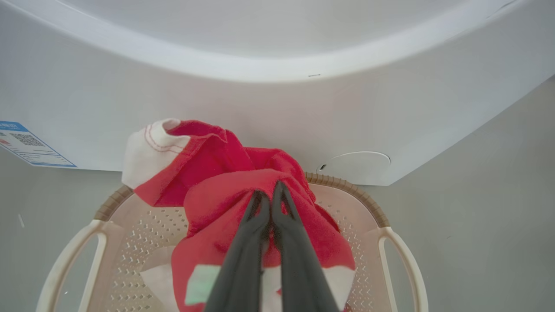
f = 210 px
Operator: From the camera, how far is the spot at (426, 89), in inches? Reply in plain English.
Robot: Close to 8.4in.
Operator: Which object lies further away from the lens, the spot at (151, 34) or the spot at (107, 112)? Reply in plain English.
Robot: The spot at (107, 112), it's more distant.
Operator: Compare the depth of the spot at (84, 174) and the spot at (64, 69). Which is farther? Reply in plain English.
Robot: The farther one is the spot at (84, 174).
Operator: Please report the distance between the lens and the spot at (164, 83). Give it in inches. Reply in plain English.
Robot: Around 7.7in.
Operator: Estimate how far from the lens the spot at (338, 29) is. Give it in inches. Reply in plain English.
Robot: 6.6in from the camera.
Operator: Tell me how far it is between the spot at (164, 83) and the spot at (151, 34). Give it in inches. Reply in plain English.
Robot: That's roughly 1.6in.
